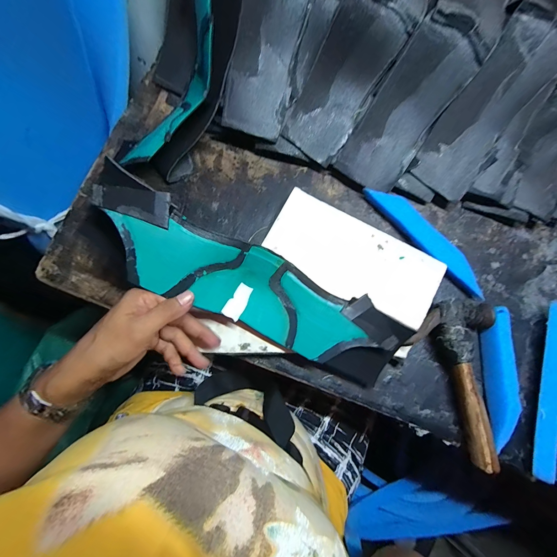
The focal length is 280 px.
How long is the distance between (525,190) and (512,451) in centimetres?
32.8

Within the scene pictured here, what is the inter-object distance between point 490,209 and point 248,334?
0.361m

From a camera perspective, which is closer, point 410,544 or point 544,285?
point 544,285

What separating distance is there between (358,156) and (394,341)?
0.242 meters

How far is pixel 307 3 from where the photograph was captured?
1.097 feet

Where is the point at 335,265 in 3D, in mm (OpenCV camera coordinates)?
(73, -16, 358)

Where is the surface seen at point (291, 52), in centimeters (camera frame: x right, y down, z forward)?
(1.8, -29.3, 36.0)

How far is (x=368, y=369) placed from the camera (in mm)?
336

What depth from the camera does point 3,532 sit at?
0.153 m

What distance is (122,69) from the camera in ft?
1.263

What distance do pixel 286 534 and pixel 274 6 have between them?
51.7 centimetres

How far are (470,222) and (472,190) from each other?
44mm

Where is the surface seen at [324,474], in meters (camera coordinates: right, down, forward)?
(0.067, 0.286, 0.404)

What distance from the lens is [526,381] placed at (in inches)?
13.49

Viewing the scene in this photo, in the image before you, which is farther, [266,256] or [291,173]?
[291,173]

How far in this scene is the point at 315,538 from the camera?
0.621ft

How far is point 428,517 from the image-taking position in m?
0.628

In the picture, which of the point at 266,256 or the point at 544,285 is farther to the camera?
the point at 544,285

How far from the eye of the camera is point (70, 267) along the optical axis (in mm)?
369

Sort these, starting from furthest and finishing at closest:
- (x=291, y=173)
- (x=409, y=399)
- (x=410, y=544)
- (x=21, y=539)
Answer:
(x=410, y=544)
(x=291, y=173)
(x=409, y=399)
(x=21, y=539)

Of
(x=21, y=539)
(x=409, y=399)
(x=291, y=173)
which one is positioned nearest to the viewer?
(x=21, y=539)

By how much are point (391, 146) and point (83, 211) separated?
0.417 m

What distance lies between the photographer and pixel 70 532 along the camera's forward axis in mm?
161
